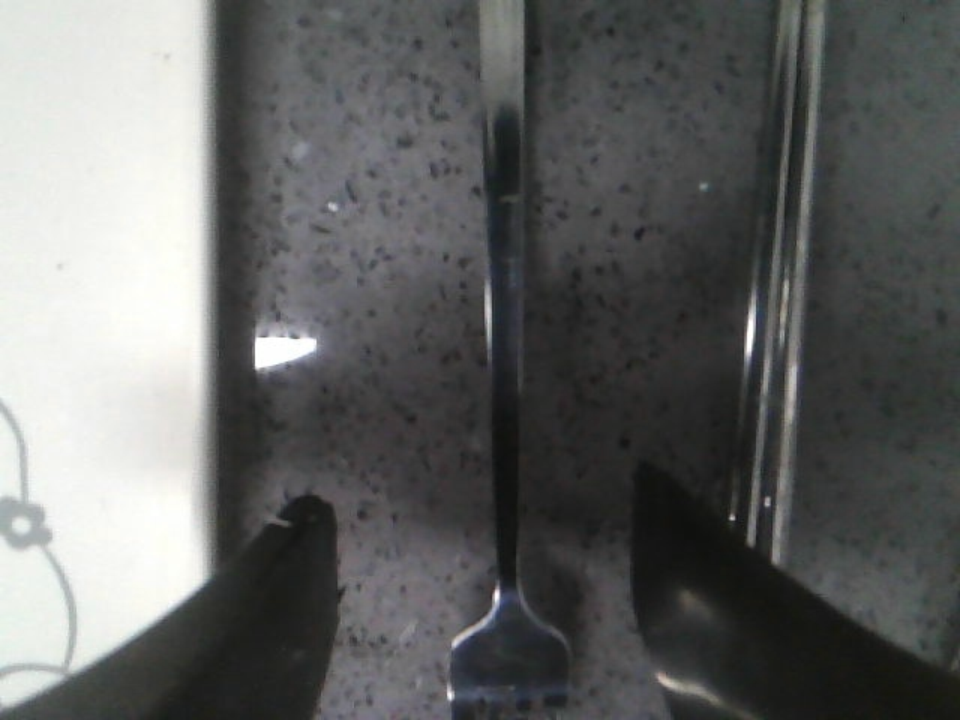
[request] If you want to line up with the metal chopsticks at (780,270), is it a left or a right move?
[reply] Right, no doubt.
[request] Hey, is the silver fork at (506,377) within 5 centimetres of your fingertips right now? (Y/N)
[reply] Y
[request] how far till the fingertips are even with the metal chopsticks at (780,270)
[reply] Approx. 4.3 centimetres.
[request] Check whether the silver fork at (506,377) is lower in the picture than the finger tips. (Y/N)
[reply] N.
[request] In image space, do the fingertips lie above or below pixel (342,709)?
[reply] The fingertips appear above pixel (342,709) in the 2D image.
